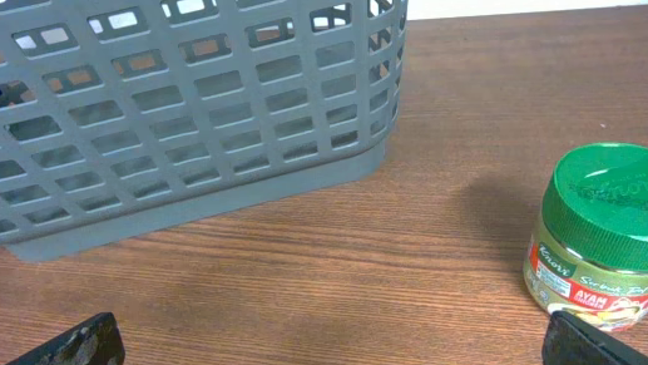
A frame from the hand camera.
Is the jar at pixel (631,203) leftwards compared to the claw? No
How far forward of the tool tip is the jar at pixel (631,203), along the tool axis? Approximately 0.091 metres
